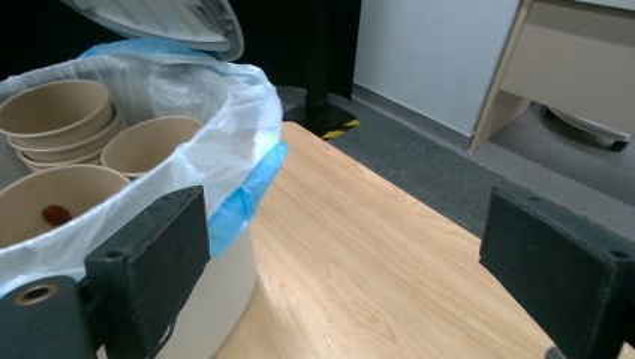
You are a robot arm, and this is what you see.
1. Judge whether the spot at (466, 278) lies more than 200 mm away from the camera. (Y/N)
Y
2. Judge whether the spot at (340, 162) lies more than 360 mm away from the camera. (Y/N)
Y
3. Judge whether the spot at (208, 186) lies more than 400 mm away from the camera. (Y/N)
N
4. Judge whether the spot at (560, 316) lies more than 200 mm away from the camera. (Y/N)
N
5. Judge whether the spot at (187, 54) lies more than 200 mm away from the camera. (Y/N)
Y
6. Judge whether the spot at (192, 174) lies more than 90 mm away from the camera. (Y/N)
Y
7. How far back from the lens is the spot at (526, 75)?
The camera is 1241 mm from the spot at (526, 75).
